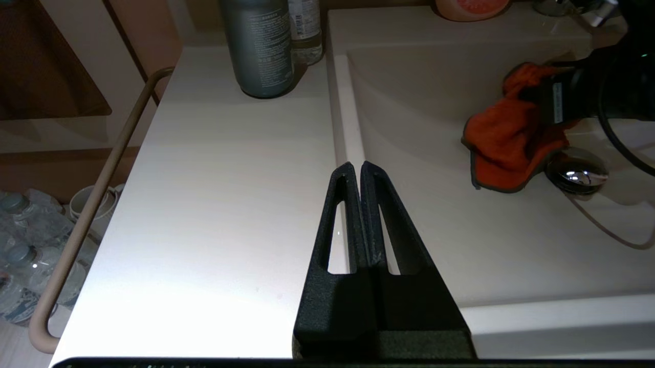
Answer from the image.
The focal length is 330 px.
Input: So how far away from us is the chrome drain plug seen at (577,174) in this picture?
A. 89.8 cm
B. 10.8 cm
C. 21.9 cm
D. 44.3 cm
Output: D
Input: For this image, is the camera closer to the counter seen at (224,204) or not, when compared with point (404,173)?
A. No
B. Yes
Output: B
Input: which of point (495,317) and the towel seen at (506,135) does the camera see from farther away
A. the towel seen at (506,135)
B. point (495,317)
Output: A
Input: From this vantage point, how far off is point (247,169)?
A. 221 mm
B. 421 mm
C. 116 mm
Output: B
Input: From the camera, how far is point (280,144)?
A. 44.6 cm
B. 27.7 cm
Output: A
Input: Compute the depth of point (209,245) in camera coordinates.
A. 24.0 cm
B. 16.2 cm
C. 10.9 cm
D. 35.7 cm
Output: D
